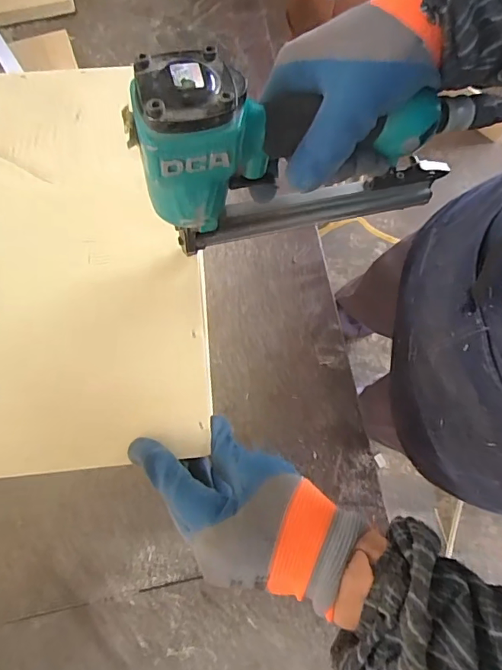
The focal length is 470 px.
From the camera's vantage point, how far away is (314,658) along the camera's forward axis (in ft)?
1.505

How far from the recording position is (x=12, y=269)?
381 millimetres

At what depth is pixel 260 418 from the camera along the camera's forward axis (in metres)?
0.497

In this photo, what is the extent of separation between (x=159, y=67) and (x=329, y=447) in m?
0.391

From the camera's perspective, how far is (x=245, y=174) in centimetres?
30.7

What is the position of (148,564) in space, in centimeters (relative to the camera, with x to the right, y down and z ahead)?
(-10.0, 22.1, 46.9)

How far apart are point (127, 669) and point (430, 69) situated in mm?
543

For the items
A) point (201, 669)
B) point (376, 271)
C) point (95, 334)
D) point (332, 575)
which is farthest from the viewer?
point (376, 271)

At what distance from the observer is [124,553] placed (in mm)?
470

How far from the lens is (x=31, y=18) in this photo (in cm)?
54.9

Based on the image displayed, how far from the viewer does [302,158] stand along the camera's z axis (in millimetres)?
281

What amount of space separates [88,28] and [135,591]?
64.5cm

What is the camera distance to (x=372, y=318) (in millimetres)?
905

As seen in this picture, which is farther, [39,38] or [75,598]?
[39,38]

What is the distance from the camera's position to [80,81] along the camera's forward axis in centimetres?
40.5

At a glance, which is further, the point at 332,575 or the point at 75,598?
the point at 75,598

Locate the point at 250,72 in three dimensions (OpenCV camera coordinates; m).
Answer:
(-0.001, -0.335, 0.571)

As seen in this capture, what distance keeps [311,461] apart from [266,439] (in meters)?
0.051

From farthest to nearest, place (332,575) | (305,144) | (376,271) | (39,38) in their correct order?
1. (376,271)
2. (39,38)
3. (332,575)
4. (305,144)

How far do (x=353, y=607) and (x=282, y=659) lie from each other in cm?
19.1

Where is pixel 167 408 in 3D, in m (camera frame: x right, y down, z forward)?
(-0.066, 0.057, 0.370)

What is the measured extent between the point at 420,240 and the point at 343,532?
1.523 ft

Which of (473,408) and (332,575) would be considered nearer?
(332,575)
